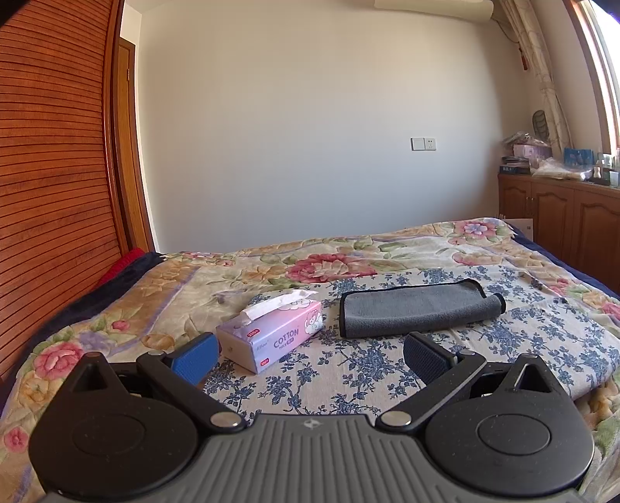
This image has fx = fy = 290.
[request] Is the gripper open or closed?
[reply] The gripper is open.
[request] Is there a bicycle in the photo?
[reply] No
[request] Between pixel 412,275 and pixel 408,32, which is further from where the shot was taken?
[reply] Pixel 408,32.
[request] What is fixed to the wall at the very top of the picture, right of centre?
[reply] An air conditioner
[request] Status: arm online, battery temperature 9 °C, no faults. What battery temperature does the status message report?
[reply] The battery temperature is 9 °C.
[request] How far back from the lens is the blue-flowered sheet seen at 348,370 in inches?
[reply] Roughly 14.6 in.
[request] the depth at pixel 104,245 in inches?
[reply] It's roughly 30.0 in from the lens.
